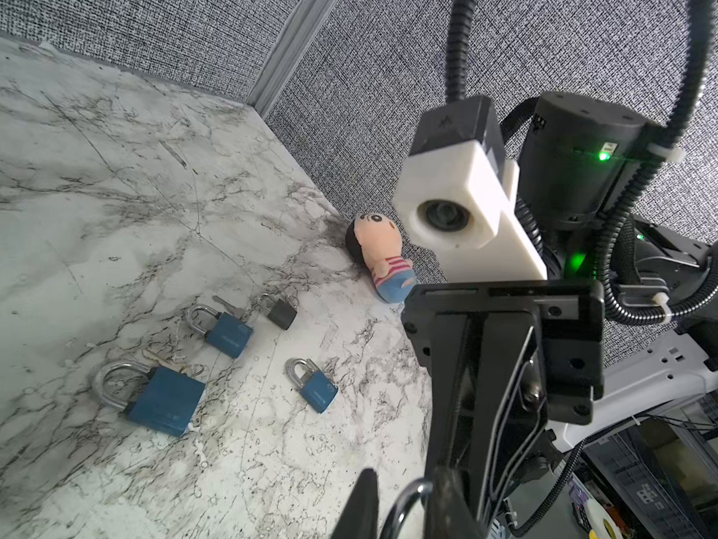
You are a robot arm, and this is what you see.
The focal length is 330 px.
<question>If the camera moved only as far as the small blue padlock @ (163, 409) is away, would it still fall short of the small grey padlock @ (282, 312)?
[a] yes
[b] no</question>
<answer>[a]</answer>
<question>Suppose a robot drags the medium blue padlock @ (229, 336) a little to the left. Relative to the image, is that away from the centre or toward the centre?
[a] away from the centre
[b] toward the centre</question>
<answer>[a]</answer>
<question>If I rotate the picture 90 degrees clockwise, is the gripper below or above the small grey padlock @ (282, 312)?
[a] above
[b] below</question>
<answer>[b]</answer>
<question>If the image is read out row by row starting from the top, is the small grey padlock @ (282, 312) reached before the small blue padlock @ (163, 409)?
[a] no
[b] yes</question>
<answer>[b]</answer>
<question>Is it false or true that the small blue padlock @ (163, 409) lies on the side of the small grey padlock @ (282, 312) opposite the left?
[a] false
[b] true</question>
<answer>[a]</answer>
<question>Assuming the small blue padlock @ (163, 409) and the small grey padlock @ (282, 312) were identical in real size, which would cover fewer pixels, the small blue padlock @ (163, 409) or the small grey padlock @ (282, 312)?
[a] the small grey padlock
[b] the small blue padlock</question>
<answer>[a]</answer>
